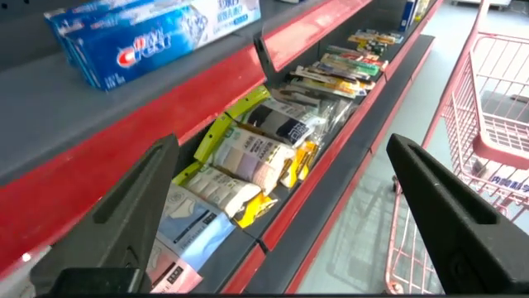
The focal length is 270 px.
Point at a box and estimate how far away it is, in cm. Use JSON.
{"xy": [195, 228], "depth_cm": 54.7}
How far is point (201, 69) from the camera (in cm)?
23.3
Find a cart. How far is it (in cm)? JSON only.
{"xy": [480, 132], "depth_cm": 48.5}
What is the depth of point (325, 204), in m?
1.095
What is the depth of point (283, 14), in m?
0.317
